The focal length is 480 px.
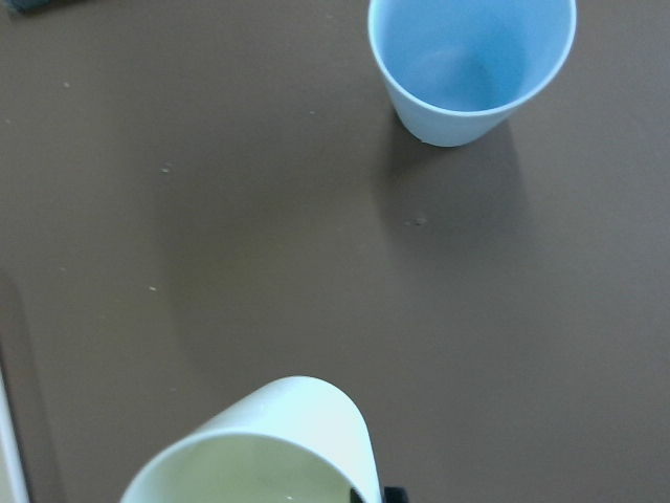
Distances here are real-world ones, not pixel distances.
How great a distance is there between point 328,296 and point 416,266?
5.1 centimetres

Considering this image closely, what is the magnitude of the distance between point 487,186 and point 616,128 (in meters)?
0.073

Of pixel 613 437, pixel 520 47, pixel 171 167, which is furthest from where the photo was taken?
pixel 171 167

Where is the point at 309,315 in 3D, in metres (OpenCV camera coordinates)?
(-0.015, 0.037, 0.269)

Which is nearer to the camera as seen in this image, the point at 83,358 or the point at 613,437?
the point at 613,437

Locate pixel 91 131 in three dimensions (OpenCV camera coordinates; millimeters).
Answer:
(-147, -71, 291)

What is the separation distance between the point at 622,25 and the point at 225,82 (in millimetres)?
219

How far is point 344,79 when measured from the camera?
0.273 m

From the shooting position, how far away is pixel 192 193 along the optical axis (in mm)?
281

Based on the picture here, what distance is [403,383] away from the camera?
0.854 feet

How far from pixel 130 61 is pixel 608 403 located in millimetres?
328

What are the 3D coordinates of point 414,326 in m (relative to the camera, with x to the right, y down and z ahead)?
(0.042, 0.041, 0.261)

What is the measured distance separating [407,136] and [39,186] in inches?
8.75

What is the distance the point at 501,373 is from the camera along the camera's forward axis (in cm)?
25.4

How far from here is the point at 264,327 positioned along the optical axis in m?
0.272

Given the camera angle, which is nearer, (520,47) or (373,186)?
(520,47)

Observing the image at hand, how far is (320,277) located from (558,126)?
0.151 meters

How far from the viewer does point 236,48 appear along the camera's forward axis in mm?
282

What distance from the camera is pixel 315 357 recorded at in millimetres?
267

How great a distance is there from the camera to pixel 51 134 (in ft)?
0.963

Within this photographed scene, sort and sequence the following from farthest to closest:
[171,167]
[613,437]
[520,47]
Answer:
[171,167]
[613,437]
[520,47]

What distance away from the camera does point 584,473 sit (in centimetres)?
24.7

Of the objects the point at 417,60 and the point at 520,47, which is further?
the point at 417,60
